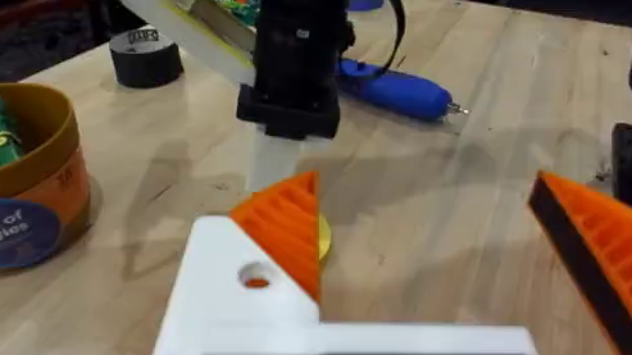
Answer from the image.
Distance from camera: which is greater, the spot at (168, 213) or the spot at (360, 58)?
spot at (360, 58)
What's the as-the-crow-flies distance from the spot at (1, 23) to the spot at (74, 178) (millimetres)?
1030
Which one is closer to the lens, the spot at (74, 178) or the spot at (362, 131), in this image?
spot at (74, 178)
